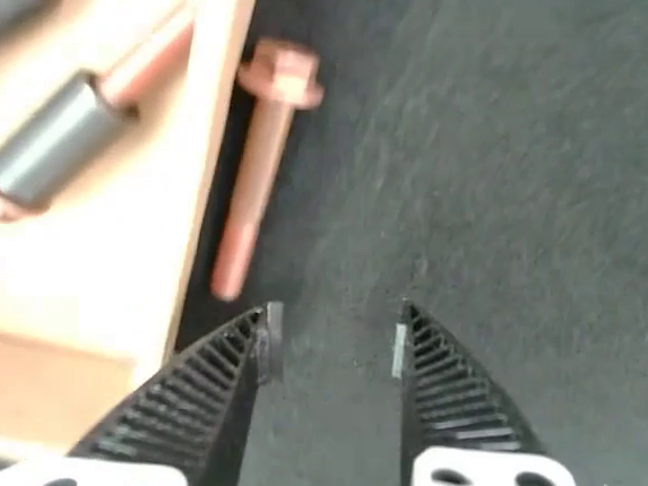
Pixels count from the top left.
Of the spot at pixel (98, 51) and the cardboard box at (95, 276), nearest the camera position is the spot at pixel (98, 51).
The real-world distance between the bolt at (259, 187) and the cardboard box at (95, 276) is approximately 0.06 metres.
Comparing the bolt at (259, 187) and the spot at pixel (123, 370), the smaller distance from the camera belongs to the bolt at (259, 187).
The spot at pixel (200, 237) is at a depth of 0.15 metres.
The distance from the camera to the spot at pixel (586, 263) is 0.15 metres.
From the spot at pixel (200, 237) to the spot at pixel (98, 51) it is 0.06 metres.
